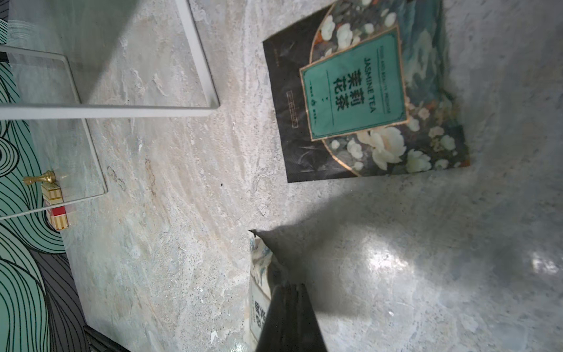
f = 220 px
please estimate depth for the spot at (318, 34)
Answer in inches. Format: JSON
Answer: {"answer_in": 4.2}
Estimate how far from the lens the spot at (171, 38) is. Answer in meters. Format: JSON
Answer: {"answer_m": 0.175}
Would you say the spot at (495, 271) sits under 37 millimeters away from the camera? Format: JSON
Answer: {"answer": false}
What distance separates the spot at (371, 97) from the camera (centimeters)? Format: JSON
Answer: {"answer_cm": 9.9}
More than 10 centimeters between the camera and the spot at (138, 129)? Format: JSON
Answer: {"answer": true}
